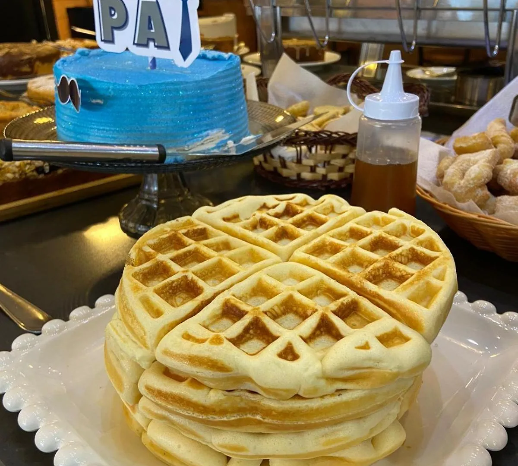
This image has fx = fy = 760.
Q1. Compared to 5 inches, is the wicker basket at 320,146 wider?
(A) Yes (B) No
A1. A

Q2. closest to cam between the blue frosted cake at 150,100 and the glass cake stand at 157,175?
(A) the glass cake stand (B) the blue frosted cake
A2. B

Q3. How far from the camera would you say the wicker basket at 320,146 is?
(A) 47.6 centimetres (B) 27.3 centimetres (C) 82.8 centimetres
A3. C

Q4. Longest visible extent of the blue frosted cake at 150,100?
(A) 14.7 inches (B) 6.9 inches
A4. B

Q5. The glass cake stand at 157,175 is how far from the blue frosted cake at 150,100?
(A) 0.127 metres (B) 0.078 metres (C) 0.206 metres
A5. A

